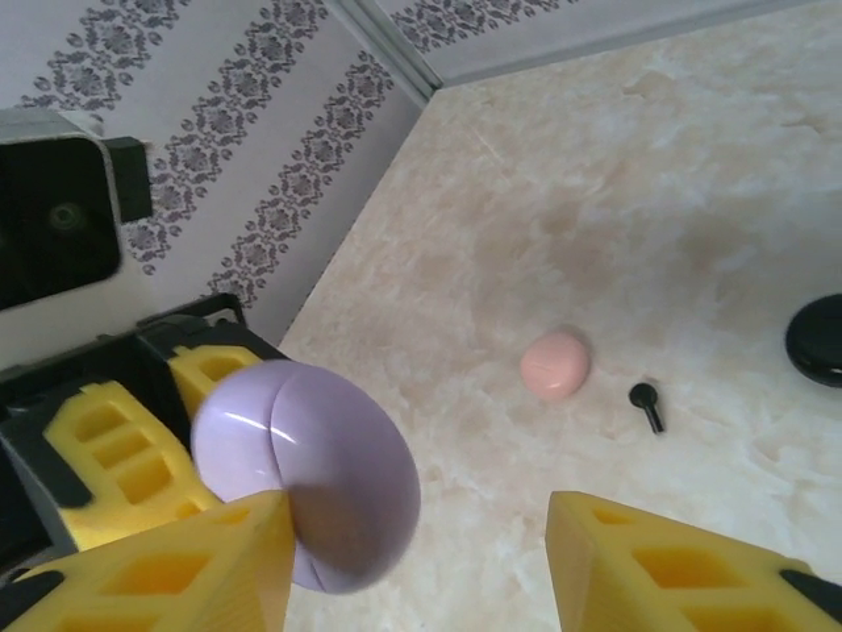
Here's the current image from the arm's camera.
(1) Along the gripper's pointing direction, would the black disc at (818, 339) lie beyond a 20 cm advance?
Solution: No.
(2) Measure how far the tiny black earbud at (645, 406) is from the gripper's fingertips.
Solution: 25.2 cm.
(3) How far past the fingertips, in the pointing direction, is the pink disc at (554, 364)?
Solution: 23.8 cm.
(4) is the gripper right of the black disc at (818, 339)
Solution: No.
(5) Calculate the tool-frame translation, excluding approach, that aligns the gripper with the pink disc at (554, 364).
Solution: 9.2 cm to the right; 10.8 cm down.
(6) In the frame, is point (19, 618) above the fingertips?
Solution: No.
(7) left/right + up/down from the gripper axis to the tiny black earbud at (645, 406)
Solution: 13.4 cm to the right; 10.7 cm down.
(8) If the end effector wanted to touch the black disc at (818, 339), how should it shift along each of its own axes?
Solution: 19.7 cm to the right; 4.6 cm down; 15.5 cm forward.
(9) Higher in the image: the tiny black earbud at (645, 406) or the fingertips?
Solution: The tiny black earbud at (645, 406).
